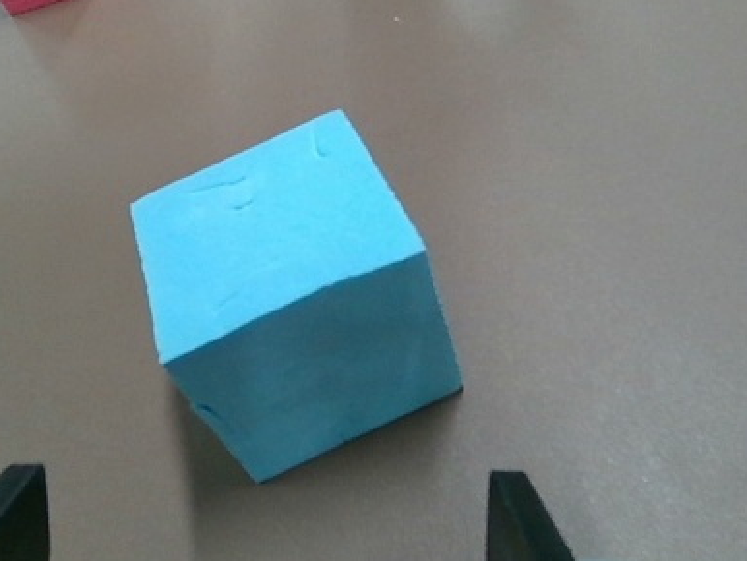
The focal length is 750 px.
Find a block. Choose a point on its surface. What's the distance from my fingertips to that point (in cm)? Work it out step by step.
Where the fingertips would meet: at (274, 486), depth ≈ 16.4 cm
Block: at (291, 291), depth ≈ 16.7 cm
Forward = object depth - fingertip depth = 16.7 - 16.4 = 0.3 cm
Right of the fingertips ≈ 0.3 cm
Down from the fingertips ≈ -4.3 cm
Distance = √(forward² + right² + down²) = √(0.3² + 0.3² + (-4.3)²) = 4.3 cm
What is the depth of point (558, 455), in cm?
18.9
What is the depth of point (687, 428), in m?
0.185
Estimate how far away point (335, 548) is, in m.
0.189
